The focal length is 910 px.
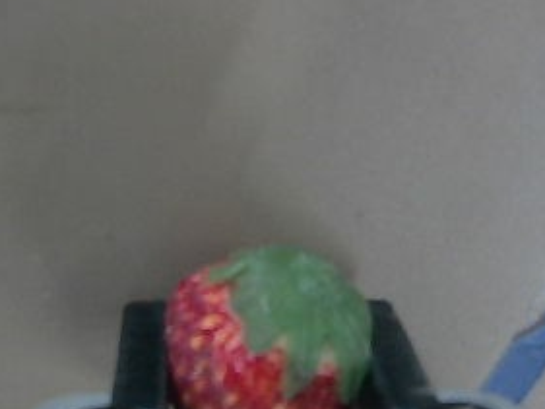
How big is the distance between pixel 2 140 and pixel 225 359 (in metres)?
0.05

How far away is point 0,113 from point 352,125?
5.3 centimetres

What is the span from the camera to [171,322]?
0.14 meters

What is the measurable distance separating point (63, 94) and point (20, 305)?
3.8 centimetres

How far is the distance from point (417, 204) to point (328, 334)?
0.03 m

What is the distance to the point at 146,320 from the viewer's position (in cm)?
14.7

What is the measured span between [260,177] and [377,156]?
19mm

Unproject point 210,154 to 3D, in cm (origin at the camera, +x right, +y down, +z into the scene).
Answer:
(-1.0, -0.8, 13.8)

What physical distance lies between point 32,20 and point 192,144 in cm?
3.1

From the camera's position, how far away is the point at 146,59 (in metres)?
0.13

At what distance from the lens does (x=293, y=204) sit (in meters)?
0.15

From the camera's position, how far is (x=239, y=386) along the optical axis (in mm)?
132

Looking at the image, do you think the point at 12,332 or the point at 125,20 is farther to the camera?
the point at 12,332

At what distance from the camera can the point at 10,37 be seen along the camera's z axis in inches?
4.83

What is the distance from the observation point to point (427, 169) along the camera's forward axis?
0.15 metres

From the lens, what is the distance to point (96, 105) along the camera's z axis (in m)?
0.13

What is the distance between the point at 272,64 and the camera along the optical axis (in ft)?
0.43

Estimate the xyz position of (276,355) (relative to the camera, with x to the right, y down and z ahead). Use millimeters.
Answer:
(0, 21, 132)

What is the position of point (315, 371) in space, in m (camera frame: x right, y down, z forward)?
(0.006, 0.024, 0.133)

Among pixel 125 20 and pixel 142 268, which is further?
pixel 142 268

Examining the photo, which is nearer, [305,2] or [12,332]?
[305,2]
